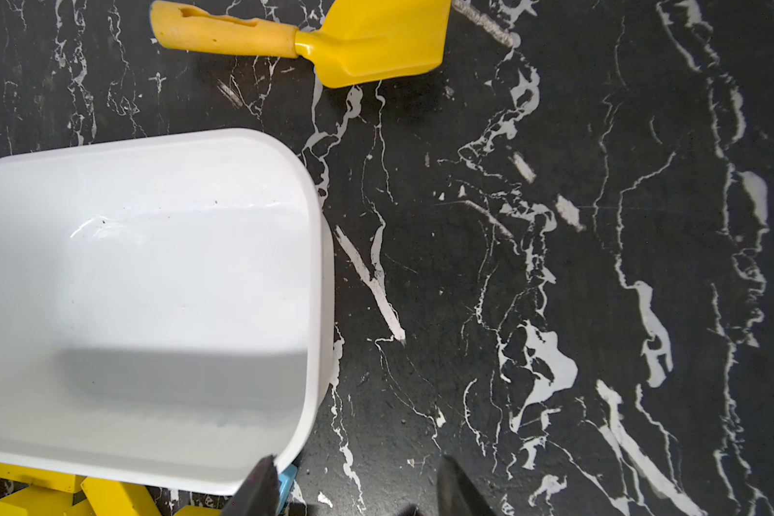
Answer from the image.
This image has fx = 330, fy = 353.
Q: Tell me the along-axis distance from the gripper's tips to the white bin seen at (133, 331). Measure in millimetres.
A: About 136 mm
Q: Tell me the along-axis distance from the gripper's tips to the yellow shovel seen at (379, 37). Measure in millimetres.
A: About 189 mm
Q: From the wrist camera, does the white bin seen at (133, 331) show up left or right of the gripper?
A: Left
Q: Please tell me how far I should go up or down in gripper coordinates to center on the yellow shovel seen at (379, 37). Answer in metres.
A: 0.128 m up
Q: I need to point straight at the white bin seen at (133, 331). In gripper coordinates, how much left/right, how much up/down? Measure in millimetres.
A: 165 mm left, 45 mm down
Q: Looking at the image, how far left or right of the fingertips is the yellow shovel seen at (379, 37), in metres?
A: 0.012 m right
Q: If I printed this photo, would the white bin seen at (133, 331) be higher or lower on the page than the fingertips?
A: Higher
